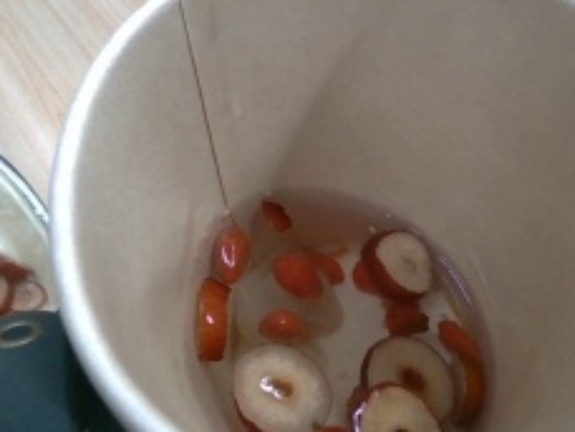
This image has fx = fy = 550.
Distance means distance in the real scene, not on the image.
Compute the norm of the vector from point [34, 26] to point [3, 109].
10.2 cm

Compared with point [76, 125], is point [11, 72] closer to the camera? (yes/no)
No

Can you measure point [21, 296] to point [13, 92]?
24.9 cm

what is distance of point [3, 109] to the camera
38.0 cm

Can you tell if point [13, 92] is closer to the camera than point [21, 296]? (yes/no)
No

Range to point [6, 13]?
43.8 cm

